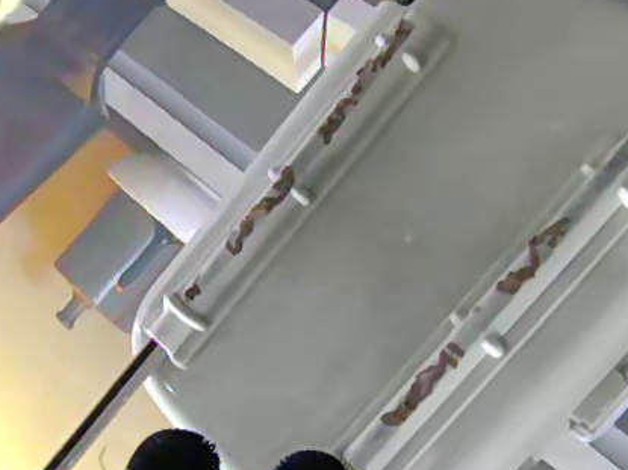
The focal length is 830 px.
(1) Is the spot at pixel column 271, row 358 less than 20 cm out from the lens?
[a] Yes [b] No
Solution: [b]
